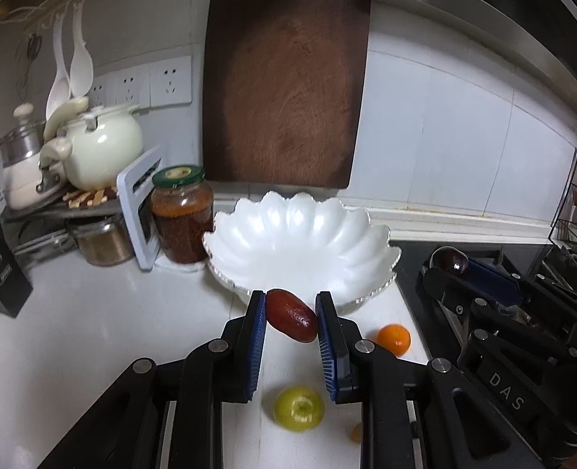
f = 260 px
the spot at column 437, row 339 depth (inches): 11.2
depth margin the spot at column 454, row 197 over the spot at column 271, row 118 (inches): 4.4
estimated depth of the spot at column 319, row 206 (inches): 19.0
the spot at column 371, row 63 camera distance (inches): 14.2
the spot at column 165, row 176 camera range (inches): 13.2
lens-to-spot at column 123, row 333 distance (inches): 10.6
